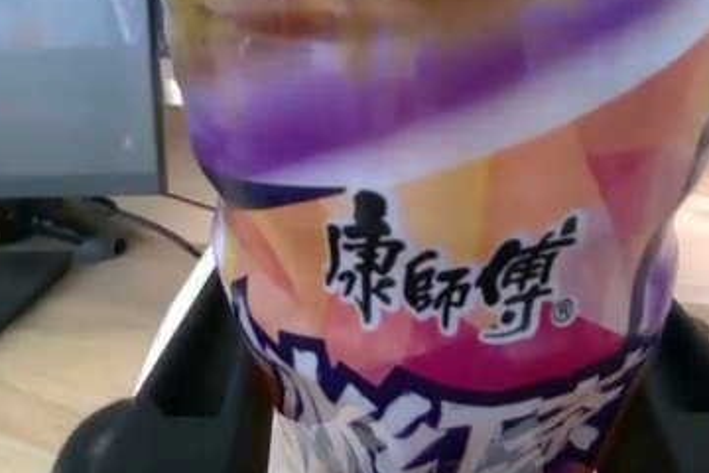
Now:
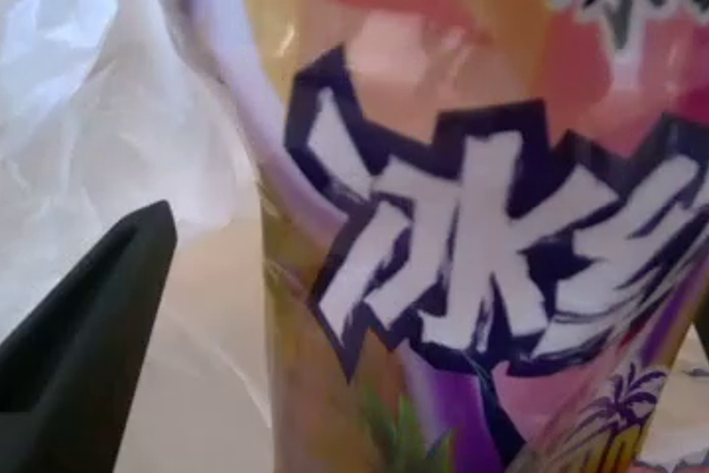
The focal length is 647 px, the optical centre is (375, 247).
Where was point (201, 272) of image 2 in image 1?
hidden
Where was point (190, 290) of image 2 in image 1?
hidden
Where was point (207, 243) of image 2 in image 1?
hidden
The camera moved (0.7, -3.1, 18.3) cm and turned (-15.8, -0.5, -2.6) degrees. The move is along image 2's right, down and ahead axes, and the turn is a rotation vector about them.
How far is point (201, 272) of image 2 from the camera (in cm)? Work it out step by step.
Same point in image 1: hidden, so can't triangulate
Depth ≈ 17.6 cm
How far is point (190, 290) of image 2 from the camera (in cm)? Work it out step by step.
Same point in image 1: hidden, so can't triangulate
Depth ≈ 17.4 cm
